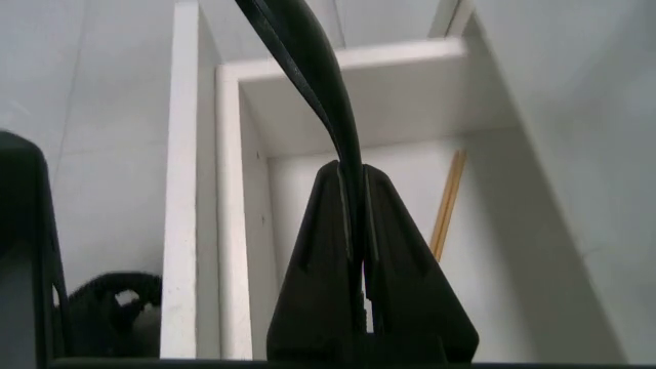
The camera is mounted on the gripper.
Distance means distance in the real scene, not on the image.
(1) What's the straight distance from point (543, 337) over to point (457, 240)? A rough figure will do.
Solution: ~12 cm
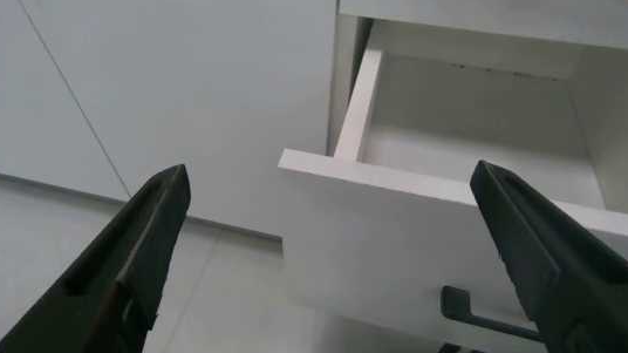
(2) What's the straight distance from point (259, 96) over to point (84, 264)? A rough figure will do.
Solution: ~40 cm
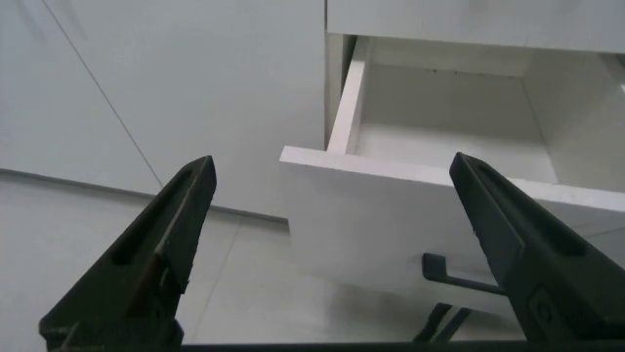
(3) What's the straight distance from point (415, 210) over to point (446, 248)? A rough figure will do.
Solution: ~6 cm
